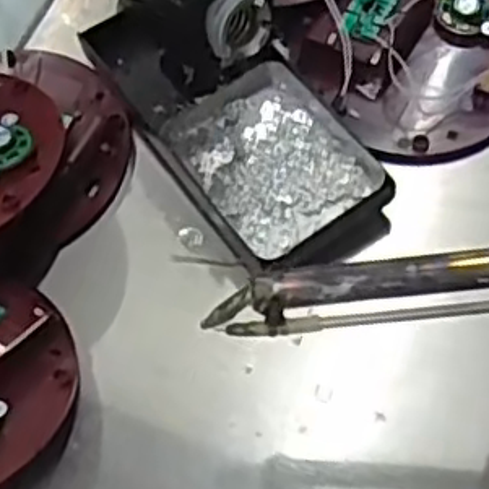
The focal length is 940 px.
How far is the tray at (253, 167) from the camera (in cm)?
44.2
